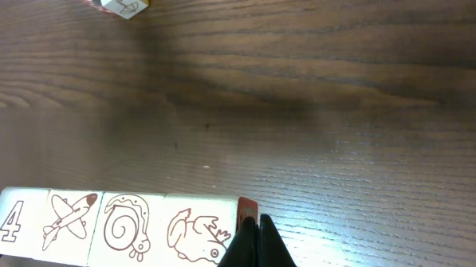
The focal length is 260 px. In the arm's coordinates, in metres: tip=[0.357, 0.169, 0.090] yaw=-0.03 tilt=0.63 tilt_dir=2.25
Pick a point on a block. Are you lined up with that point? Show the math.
Block: pixel (21, 202)
Going straight down, the gripper lands at: (310, 196)
Gap right in the image ≈ -0.095 m
Gap up in the image ≈ 0.009 m, after correcting for the viewing angle (in raw pixels, the point is below the landing spot)
Image right, in the arm's axes = (cos(yaw), sin(yaw)) = (cos(-0.03), sin(-0.03)) = (1.000, -0.030)
Image up, in the arm's axes = (-sin(yaw), cos(yaw)) = (0.030, 1.000)
Move = gap right × image right + gap up × image up = -0.095 × (1.000, -0.030) + 0.009 × (0.030, 1.000) = (-0.095, 0.012) m
New position = tip + move = (0.357, 0.169) + (-0.095, 0.012) = (0.262, 0.181) m
Distance to move = √((-0.095)² + 0.012²) = 0.096 m
Lined up (within 0.02 m)? 0.096 ≥ 0.02, so no
